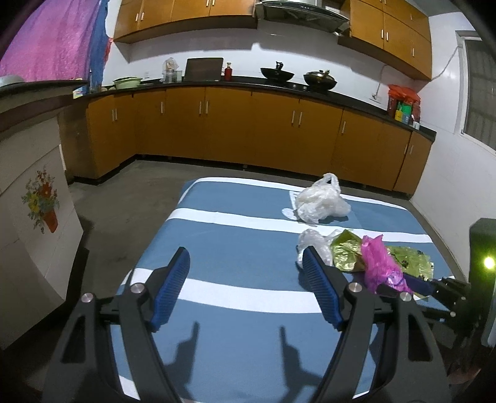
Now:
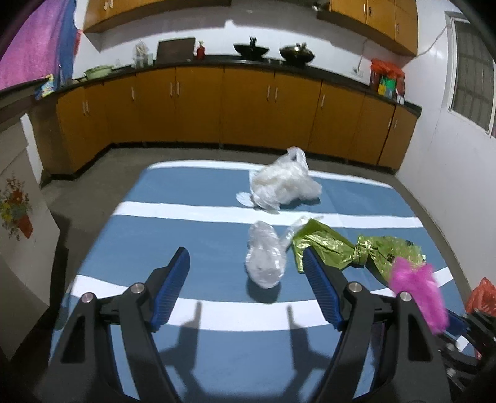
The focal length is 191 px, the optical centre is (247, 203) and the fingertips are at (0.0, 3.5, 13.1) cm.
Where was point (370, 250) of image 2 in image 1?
[389, 256]
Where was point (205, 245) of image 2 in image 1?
[259, 248]
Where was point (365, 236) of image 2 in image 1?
[385, 246]
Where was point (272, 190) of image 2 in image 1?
[313, 207]
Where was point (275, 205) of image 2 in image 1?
[315, 219]
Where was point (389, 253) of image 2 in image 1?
[404, 260]
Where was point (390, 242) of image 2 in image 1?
[404, 251]
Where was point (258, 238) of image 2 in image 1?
[308, 242]
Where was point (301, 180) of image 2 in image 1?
[335, 200]
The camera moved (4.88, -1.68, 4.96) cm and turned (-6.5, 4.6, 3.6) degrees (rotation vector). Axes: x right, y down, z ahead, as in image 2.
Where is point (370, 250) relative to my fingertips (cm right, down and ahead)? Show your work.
Match in image 1: (389, 256)
Lens distortion: too large to triangulate
Depth ~ 18.7 cm
Right of the camera ~ 14.6 cm
Down from the camera ~ 5.6 cm
Offset = (right, down, depth) - fingertips = (14.6, 5.6, 18.7) - (0.0, 3.5, 13.1) = (14.6, 2.1, 5.6) cm
Between the fingers? no
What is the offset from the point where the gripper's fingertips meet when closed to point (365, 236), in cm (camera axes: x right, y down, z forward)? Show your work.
Match in image 1: (385, 246)
Lens distortion: too large to triangulate
Depth ~ 20.1 cm
Right of the camera ~ 14.7 cm
Down from the camera ~ 4.2 cm
Offset = (right, down, depth) - fingertips = (14.7, 4.2, 20.1) - (0.0, 3.5, 13.1) = (14.7, 0.7, 7.0) cm
Between the fingers? no
